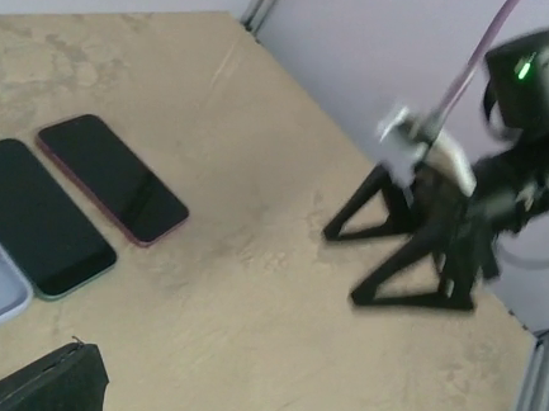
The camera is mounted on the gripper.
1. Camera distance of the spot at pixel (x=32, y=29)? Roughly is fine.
56 cm
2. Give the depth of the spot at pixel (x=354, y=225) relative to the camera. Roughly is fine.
64 cm
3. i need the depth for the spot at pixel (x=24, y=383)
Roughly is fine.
8 cm
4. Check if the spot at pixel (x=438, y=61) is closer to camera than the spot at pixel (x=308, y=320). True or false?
false
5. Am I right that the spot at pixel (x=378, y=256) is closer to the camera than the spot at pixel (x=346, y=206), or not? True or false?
false
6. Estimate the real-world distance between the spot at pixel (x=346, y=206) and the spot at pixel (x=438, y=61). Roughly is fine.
43 cm
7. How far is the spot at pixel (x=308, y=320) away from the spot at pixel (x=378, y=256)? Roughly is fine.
16 cm
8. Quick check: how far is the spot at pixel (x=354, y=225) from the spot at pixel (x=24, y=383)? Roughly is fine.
58 cm
